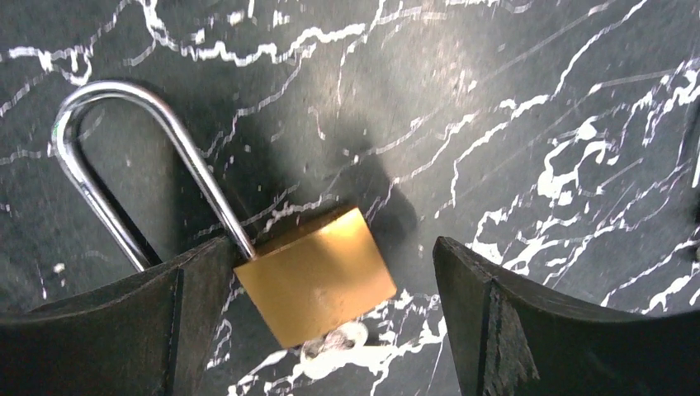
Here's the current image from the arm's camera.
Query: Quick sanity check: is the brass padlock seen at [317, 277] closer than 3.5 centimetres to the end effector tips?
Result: Yes
